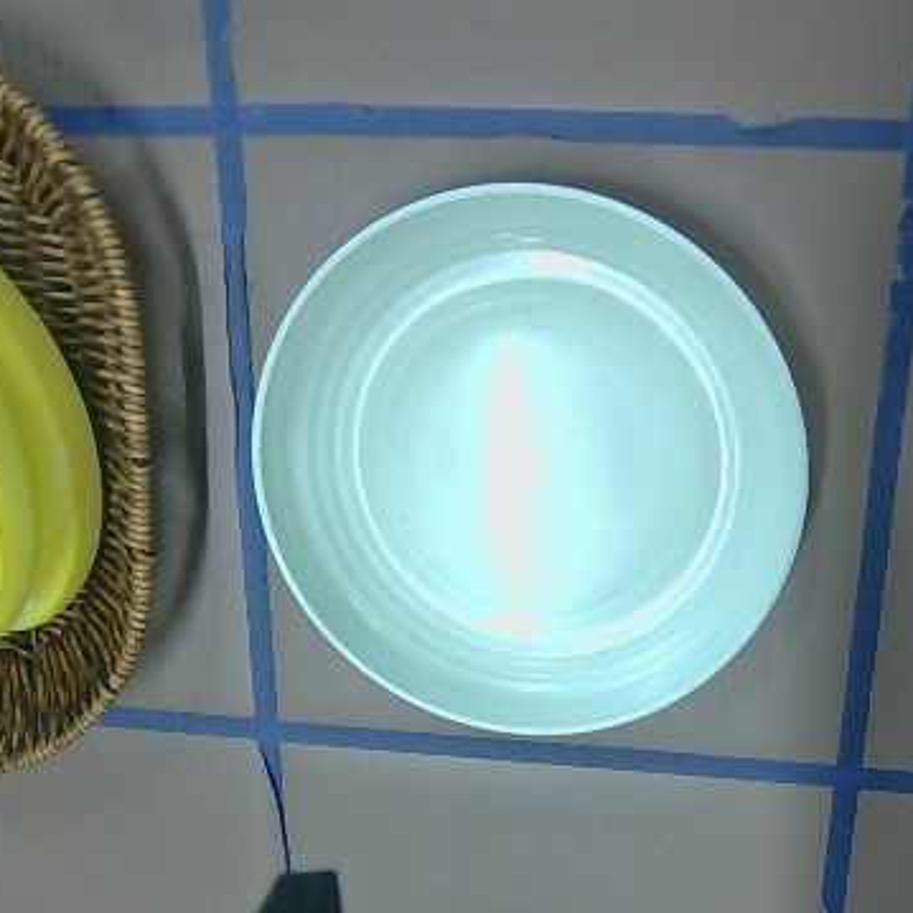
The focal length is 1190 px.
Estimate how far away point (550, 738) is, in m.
0.479
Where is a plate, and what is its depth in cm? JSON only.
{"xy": [532, 443], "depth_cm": 43.2}
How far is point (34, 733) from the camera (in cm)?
46.6
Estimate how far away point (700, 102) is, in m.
0.393
